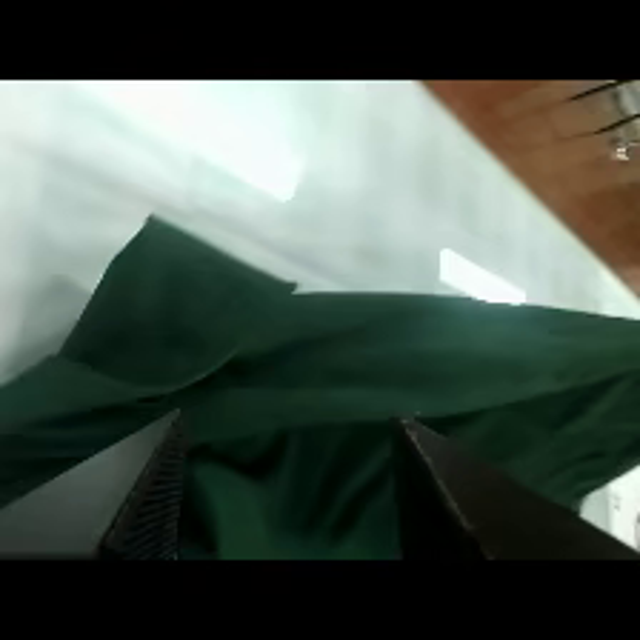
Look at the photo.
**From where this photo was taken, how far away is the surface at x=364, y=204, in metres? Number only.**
0.468

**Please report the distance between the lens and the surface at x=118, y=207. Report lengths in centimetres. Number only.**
31.5

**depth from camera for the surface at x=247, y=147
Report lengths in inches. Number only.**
15.1

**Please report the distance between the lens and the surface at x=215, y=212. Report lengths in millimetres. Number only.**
362

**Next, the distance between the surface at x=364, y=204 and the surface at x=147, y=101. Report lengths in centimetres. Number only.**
18.3

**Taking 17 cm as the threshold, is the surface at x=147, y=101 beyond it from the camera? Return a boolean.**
true

